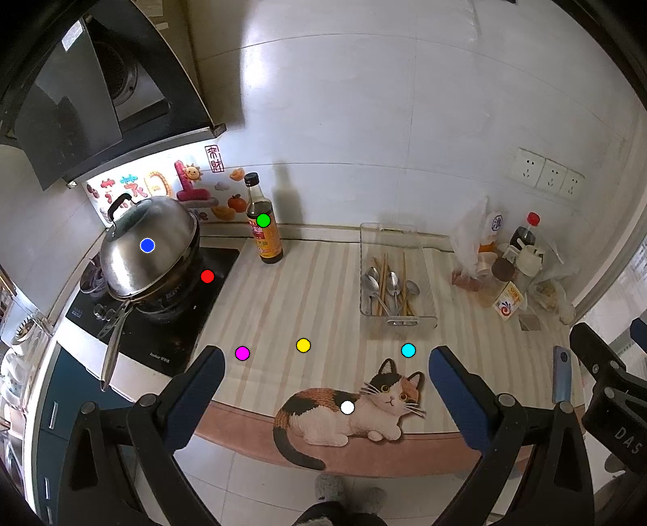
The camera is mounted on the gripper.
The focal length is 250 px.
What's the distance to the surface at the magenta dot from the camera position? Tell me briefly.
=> Around 18.9in.
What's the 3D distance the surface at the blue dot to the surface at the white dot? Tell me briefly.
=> Estimated: 19.7in.
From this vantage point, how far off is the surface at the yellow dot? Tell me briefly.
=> 19.3in from the camera.
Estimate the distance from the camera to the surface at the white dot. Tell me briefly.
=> 15.9in from the camera.
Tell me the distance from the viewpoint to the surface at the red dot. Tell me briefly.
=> Roughly 24.4in.
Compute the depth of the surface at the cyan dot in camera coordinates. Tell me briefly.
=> Close to 18.5in.
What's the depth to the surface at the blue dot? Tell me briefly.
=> 16.2in.
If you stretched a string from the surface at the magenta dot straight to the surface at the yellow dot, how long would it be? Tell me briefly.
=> Best guess: 5.0in.
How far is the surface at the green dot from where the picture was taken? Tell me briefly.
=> It's 20.9in away.
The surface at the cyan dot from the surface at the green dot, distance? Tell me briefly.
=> It's about 16.3in.
